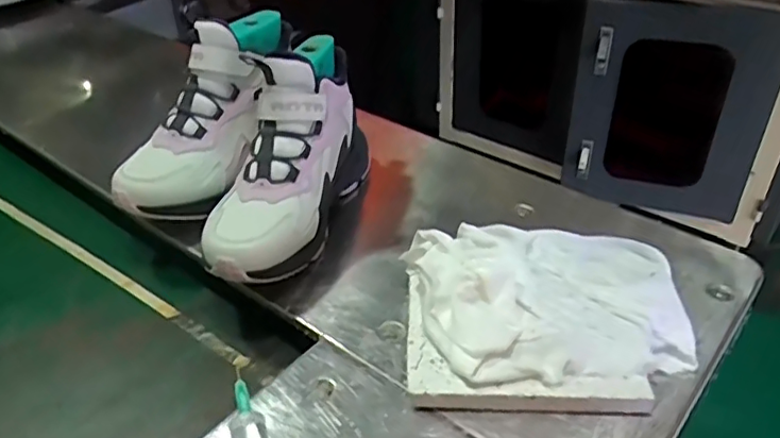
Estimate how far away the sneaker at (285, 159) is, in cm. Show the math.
Edges: (327, 34), (264, 283)
Physical span across the line of sight ≈ 22.4 cm
Span in the image = √((327 - 264)² + (283 - 34)²) = 257 px
Focal length ≈ 630 px
Distance = focal length × physical span / span in the image = 630 × 22.4 / 257 = 54.9 cm
